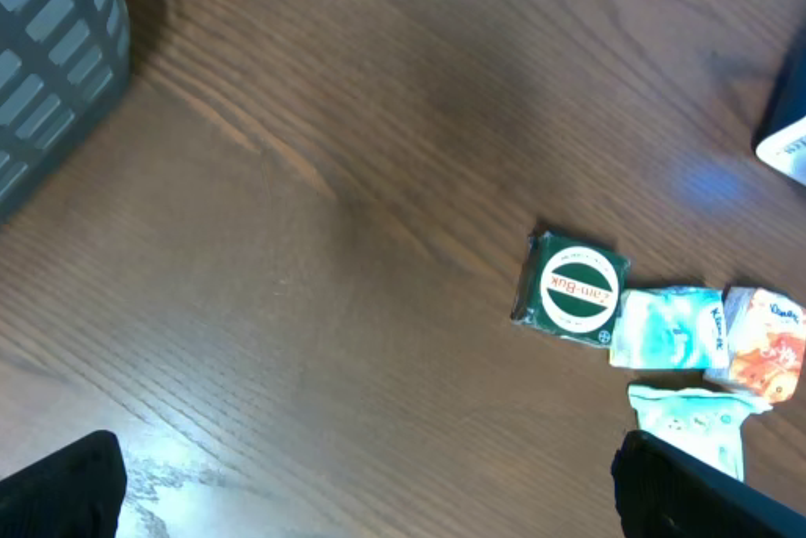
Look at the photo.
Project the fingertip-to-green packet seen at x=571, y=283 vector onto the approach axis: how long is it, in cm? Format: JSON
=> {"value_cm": 22.5}
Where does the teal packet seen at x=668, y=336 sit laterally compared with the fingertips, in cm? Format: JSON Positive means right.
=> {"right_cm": 20.0}
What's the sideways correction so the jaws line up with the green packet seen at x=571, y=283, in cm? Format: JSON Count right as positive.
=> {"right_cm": 13.4}
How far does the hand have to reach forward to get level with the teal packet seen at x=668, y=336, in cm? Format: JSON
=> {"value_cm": 21.2}
